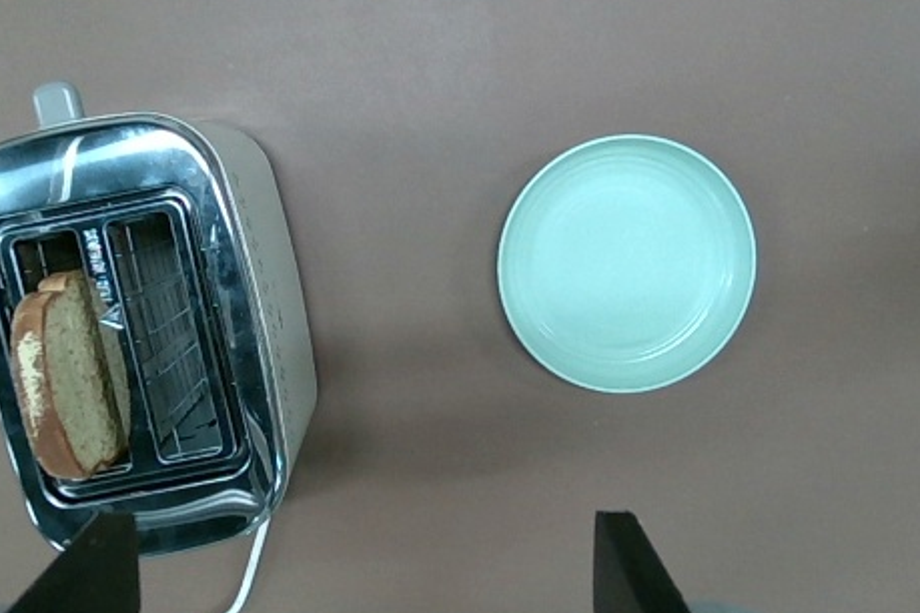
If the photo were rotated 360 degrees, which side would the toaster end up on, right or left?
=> Left.
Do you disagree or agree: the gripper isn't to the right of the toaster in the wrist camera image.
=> Disagree.
